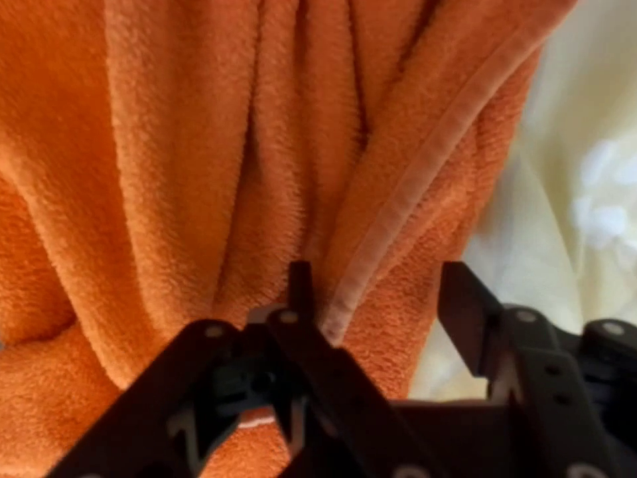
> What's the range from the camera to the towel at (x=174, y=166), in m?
0.133 meters.
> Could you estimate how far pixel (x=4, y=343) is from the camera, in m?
0.156 meters or so.
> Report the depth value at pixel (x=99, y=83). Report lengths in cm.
About 13.8 centimeters from the camera.
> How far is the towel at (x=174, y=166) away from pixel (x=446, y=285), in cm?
approx 9.6 centimeters
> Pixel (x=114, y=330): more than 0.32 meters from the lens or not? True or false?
false
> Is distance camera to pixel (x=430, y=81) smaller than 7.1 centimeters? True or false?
false
